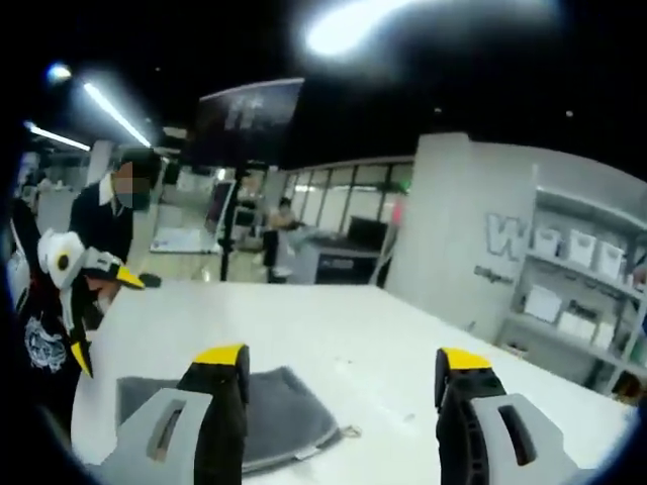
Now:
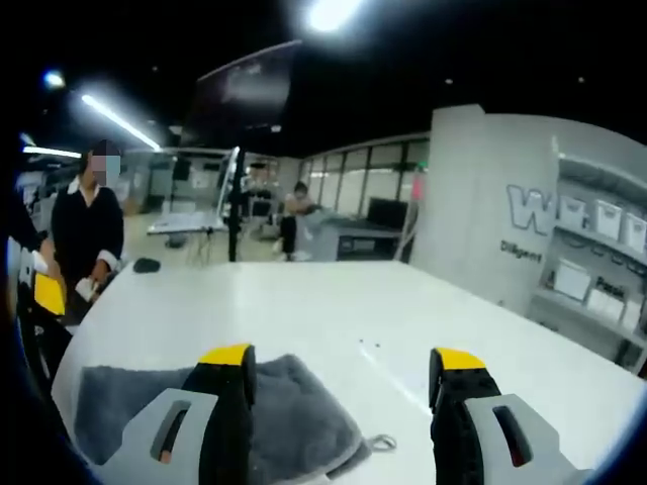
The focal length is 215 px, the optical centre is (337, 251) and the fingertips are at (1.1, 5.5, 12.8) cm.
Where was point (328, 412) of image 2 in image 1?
[314, 408]
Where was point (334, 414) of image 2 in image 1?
[319, 410]
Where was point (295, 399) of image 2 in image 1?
[291, 399]
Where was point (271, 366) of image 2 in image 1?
[270, 375]
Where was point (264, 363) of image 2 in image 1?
[261, 372]
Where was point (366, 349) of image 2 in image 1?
[341, 364]
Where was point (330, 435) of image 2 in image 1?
[317, 423]
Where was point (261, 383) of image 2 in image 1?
[258, 386]
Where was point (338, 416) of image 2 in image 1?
[322, 411]
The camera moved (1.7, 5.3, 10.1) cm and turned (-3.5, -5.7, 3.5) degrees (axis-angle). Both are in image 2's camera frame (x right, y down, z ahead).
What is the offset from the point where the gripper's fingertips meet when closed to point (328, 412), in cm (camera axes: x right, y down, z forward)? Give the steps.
In image 1: (314, 408)
Lens distortion: too large to triangulate
Estimated depth: about 18.8 cm
Right of the camera: about -1.0 cm
Down from the camera: about 17.7 cm
From the fingertips = (right, down, depth) - fingertips = (-1.0, 17.7, 18.8) - (1.1, 5.5, 12.8) = (-2.1, 12.2, 6.0) cm
Is that point where the fingertips would close? no
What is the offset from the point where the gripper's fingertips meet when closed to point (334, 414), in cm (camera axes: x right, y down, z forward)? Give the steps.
In image 1: (319, 410)
Lens distortion: too large to triangulate
Estimated depth: about 18.6 cm
Right of the camera: about -0.4 cm
Down from the camera: about 17.9 cm
From the fingertips = (right, down, depth) - fingertips = (-0.4, 17.9, 18.6) - (1.1, 5.5, 12.8) = (-1.5, 12.4, 5.8) cm
Is that point where the fingertips would close? no
